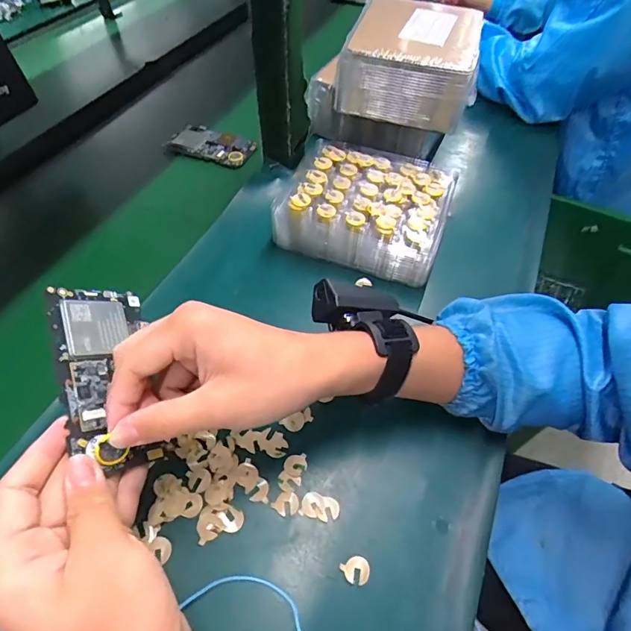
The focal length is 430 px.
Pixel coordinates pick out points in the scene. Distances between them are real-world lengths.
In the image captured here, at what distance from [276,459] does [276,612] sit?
0.101 m

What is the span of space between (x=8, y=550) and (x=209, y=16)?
1.390 m

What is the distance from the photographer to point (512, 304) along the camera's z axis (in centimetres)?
37.8

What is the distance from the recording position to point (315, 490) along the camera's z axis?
1.087 ft

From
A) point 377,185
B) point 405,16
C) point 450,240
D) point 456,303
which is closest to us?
point 456,303

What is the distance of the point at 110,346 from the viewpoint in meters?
0.290

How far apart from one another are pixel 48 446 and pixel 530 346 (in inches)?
13.14

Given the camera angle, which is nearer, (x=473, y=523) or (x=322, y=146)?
(x=473, y=523)

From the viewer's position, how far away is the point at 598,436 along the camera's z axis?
0.353 m

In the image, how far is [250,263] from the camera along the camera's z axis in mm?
477

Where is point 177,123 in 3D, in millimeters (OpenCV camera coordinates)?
(-256, -358, 801)

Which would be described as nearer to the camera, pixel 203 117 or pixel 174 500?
pixel 174 500

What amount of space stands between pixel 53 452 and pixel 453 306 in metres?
0.299

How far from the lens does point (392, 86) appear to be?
46.5 centimetres

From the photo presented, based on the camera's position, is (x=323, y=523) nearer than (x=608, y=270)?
Yes

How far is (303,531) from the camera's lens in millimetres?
312

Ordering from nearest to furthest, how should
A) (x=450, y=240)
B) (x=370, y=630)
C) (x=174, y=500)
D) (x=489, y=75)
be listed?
(x=370, y=630) → (x=174, y=500) → (x=489, y=75) → (x=450, y=240)

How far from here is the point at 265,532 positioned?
311mm

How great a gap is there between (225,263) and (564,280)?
0.732m

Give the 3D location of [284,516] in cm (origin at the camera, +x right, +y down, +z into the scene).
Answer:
(-2.3, 14.8, 31.7)

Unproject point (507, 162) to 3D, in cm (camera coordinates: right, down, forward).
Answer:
(33.5, -26.7, 75.0)

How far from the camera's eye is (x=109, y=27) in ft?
3.076

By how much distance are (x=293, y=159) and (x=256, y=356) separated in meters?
0.356
